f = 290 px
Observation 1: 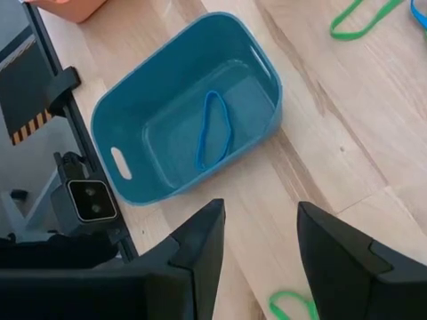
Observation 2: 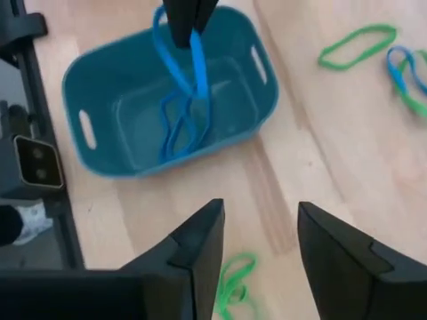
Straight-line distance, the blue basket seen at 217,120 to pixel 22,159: 16.1 cm.
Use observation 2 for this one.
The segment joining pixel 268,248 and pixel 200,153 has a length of 9.9 cm.
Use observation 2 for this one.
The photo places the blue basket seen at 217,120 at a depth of 26.7 cm.
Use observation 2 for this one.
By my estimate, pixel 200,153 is 22.5 cm from the camera.
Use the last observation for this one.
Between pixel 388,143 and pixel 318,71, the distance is 9.2 cm.
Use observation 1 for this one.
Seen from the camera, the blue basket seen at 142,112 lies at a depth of 28.4 cm.
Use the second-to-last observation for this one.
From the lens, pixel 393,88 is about 21.7 cm away.
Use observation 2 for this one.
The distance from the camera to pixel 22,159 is 23.6 cm.
